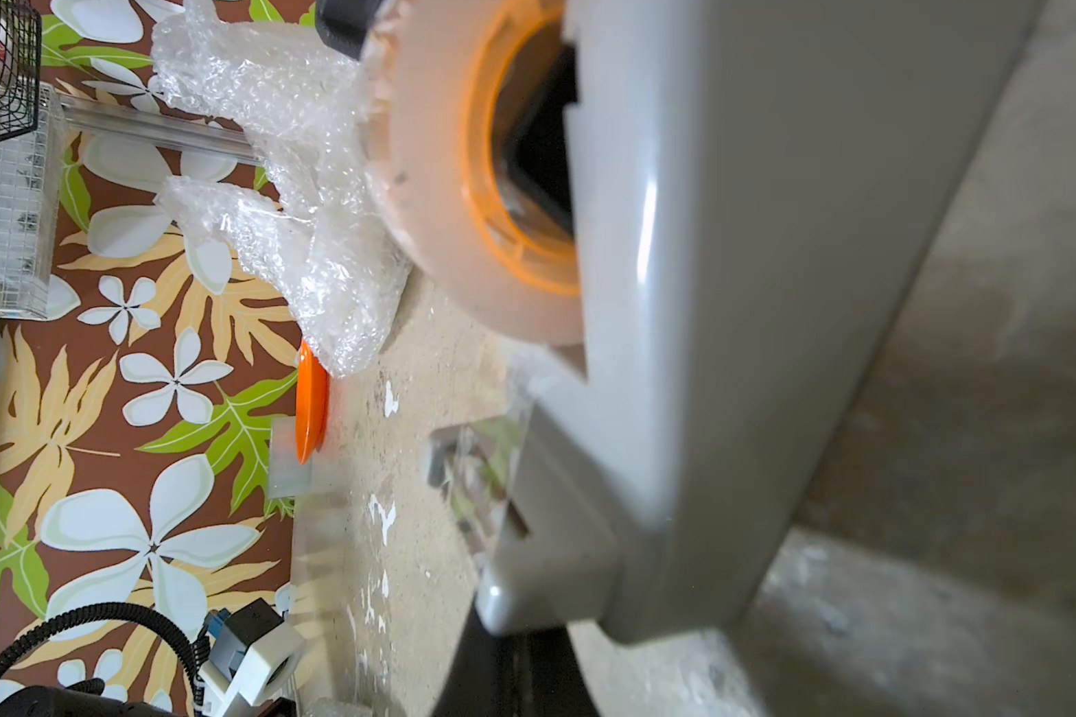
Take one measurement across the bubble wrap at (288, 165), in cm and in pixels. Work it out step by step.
Physical size ≈ 18.4 cm
Endpoints: (153, 34), (405, 279)
Size in pixels = √((405 - 153)² + (279 - 34)²) = 351 px
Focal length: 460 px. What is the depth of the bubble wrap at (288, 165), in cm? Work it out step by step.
Depth = focal length × physical size / size in pixels = 460 × 18.4 / 351 = 24.1 cm
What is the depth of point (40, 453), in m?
0.645
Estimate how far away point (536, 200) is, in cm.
5.5
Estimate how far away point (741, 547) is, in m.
0.070
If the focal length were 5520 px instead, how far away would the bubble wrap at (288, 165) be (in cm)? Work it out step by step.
Depth = focal length × physical size / size in pixels = 5520 × 18.4 / 351 = 289.4 cm
